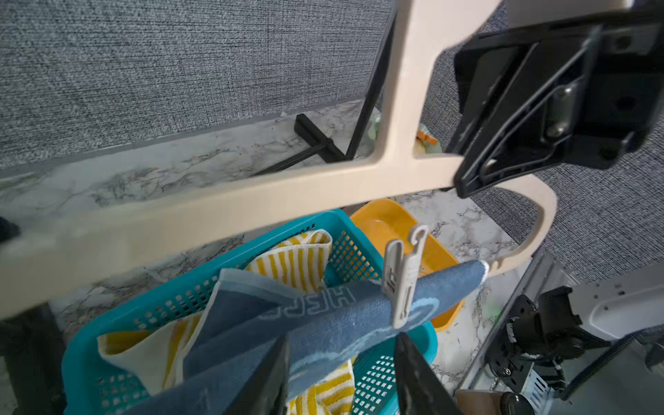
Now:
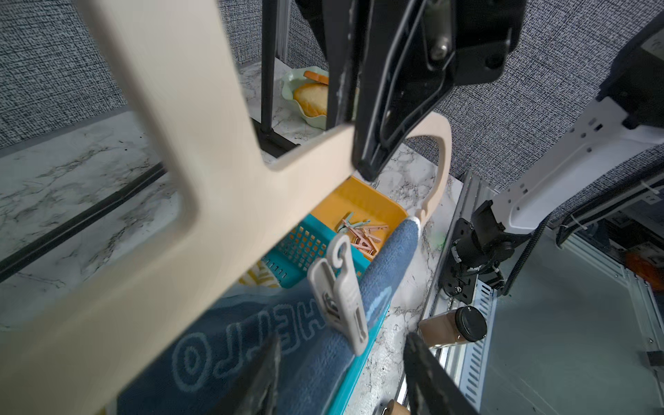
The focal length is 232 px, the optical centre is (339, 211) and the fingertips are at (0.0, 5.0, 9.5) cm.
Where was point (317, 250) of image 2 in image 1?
[365, 271]
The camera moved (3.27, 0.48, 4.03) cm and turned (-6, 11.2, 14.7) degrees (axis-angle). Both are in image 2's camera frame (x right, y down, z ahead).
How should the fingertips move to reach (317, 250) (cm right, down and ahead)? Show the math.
Same point in image 1: (365, 271)
Lens distortion: small, but non-square pixels can throw off triangulation
Depth by eye ~ 34.4 cm
Right of the camera ~ -3.1 cm
Down from the camera ~ 5.5 cm
From the fingertips = (right, down, depth) - fingertips = (-3.1, 5.5, 34.4) - (0.0, 5.0, 9.5) = (-3.1, 0.5, 24.9) cm
Would the fingertips close on that exact spot? no
